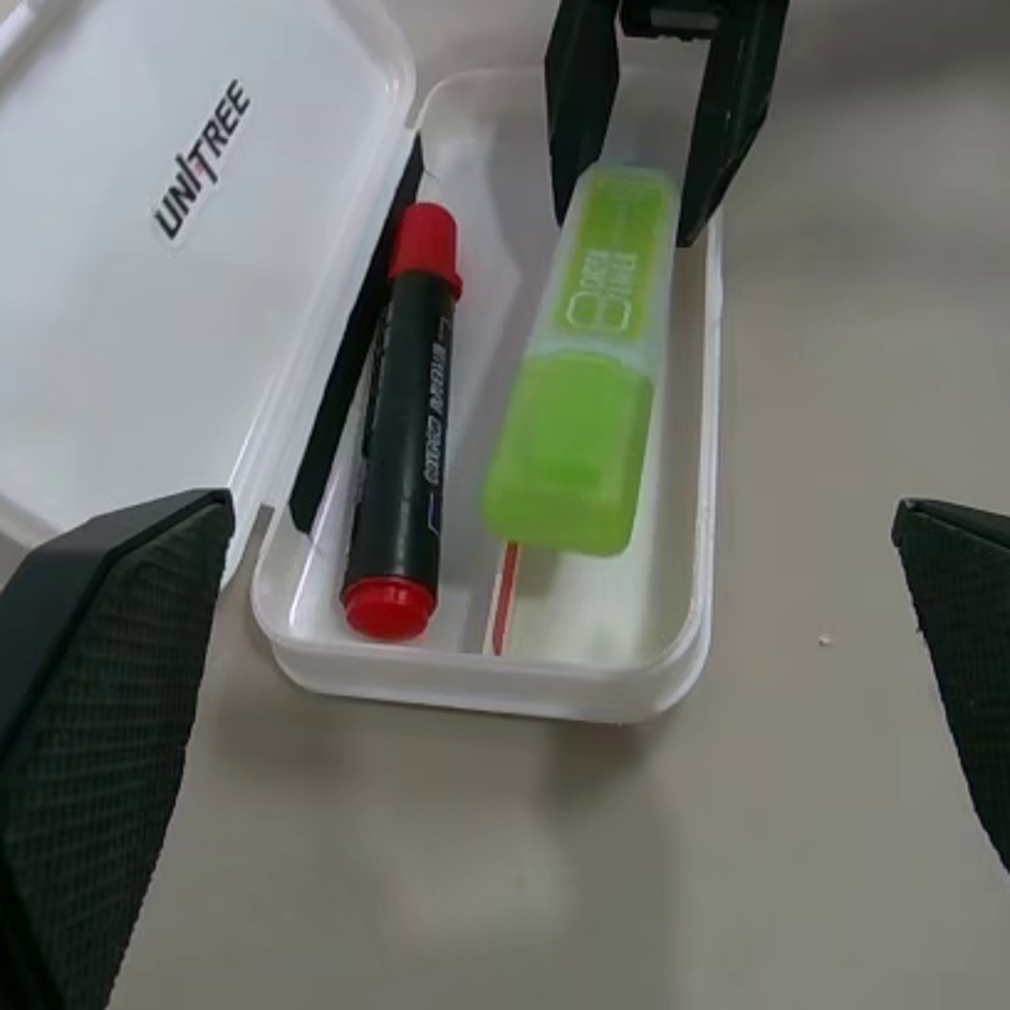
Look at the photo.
1. Measured side to side, is the green highlighter larger than 10 mm?
Yes.
2. How far is the green highlighter from where the picture was taken, in millimetres? A rough figure will do. Digits only.
178
